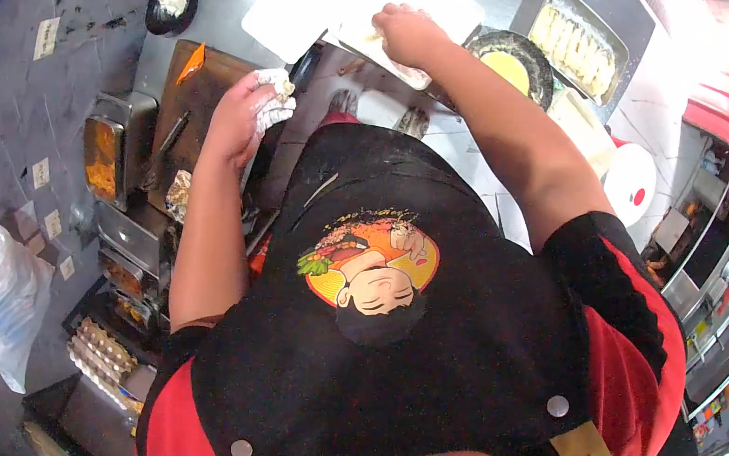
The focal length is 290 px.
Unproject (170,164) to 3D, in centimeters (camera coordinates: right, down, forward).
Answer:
(-53.8, -18.3, 64.6)

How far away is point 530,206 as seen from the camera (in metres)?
0.287

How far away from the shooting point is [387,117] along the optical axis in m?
1.287

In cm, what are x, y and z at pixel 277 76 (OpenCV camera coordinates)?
(-11.7, -20.5, 33.4)

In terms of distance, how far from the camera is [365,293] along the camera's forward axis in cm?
21.3

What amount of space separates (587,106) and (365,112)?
1.015 meters

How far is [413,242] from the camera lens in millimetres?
252

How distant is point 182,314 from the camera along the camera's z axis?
0.330 metres

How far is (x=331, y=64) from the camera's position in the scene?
1.255 meters

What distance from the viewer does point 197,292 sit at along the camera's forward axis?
13.18 inches

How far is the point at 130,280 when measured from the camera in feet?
2.414

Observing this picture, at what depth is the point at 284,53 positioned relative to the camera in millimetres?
510

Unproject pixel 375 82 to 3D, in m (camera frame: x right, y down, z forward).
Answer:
(0.054, -0.716, 1.275)
